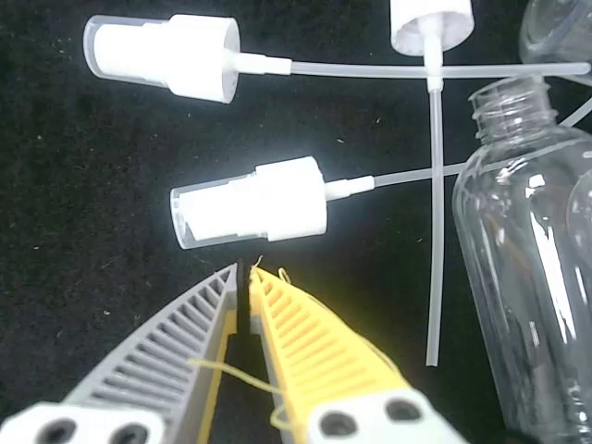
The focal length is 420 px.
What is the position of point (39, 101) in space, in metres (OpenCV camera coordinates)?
(-0.076, -0.036, 0.131)

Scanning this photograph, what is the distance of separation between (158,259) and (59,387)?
4.9 centimetres

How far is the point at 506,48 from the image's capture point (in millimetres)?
136

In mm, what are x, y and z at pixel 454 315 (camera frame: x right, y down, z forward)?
(53, 31, 131)

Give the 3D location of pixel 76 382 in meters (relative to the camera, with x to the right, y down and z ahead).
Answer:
(-0.064, 0.051, 0.130)

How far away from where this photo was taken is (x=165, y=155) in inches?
5.16

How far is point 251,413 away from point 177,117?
94 millimetres

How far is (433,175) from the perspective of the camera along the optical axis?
131 mm

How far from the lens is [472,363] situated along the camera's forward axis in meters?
0.13

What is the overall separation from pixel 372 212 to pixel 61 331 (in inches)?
4.05

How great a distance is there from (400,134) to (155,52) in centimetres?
7.7

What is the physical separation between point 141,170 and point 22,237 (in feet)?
0.14

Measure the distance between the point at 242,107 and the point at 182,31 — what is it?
2.8 centimetres

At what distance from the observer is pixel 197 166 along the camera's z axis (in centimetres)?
13.1

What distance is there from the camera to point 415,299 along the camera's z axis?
0.13 metres

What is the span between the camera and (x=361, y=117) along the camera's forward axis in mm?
134

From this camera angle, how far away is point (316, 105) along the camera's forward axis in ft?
0.44

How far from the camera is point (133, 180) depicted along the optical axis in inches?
5.17
